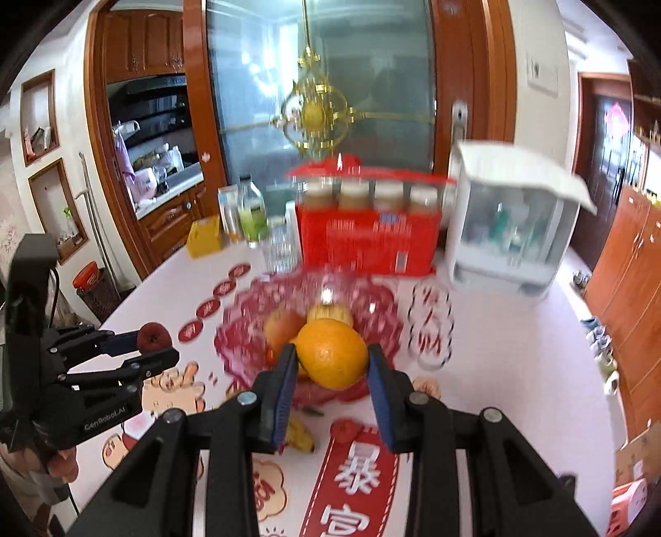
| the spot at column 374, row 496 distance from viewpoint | 22.1 cm. |
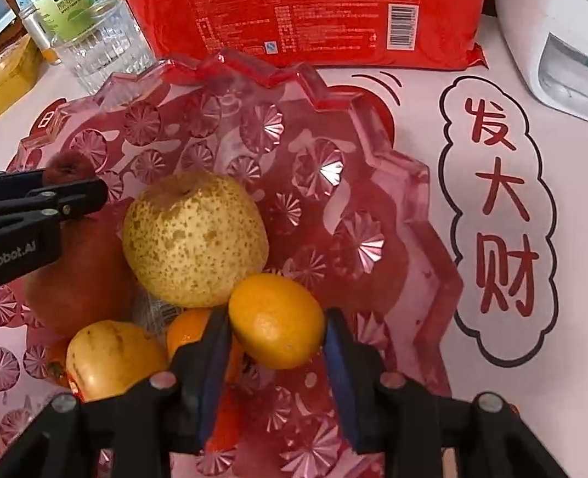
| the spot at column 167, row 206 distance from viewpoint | 13.4 cm. |
